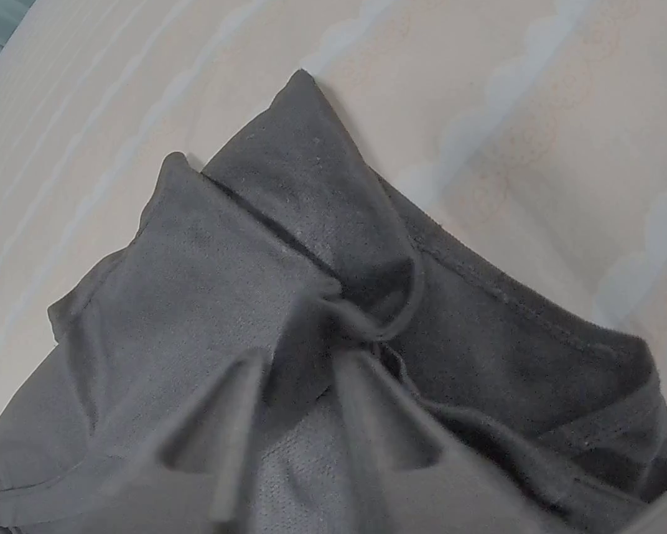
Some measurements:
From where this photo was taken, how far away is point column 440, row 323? About 10.9 centimetres
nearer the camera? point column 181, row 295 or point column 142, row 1 Point column 181, row 295
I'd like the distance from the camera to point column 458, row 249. About 10.9 centimetres
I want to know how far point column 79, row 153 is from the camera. About 19.9 centimetres
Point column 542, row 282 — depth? About 10.1 centimetres
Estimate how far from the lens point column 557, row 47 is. About 9.7 centimetres
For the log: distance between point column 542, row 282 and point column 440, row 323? About 3.7 centimetres
